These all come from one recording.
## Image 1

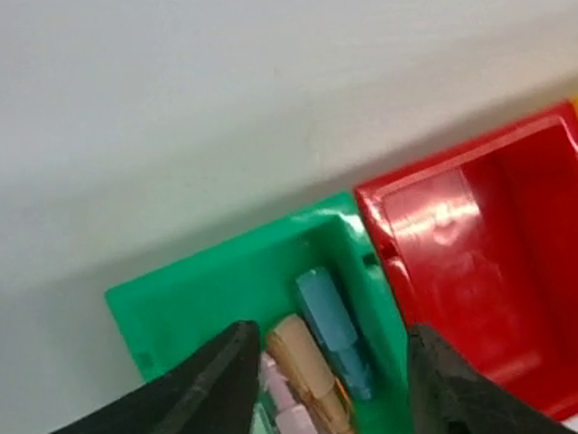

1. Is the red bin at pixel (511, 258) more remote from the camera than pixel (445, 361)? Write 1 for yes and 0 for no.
1
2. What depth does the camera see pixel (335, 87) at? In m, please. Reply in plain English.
Pixel (335, 87) sits about 0.365 meters away.
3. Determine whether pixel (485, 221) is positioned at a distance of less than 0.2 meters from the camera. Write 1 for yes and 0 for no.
0
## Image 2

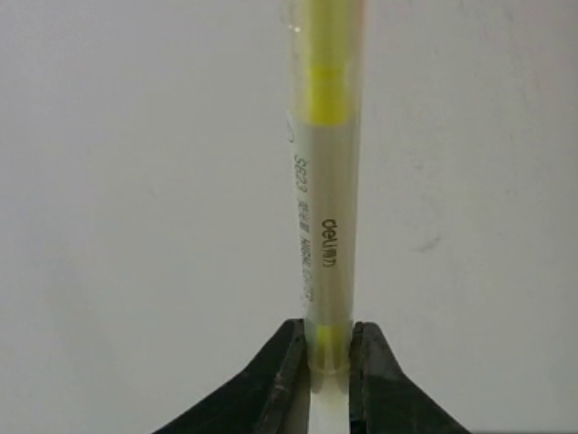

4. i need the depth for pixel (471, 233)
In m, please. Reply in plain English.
Looks like 0.587 meters.
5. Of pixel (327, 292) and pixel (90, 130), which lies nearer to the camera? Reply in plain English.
Pixel (327, 292) is in front.
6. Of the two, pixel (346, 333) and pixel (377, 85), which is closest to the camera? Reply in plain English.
Looks like pixel (346, 333).
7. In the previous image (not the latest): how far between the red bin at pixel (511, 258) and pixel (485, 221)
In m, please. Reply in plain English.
~0.028 meters
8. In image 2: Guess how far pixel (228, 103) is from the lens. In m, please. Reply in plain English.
Close to 0.565 meters.
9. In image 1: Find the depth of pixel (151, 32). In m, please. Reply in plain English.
Maybe 0.358 meters.
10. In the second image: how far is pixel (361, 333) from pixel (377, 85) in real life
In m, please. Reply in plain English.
About 0.467 meters apart.
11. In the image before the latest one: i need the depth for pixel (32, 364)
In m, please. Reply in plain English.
Around 0.352 meters.
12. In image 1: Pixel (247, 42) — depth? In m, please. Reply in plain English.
Looks like 0.362 meters.
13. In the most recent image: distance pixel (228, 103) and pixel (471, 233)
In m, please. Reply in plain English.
Roughly 0.255 meters.
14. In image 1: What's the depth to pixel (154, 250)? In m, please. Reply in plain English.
Close to 0.358 meters.
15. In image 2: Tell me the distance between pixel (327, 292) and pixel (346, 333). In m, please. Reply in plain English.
About 0.020 meters, straight-line.
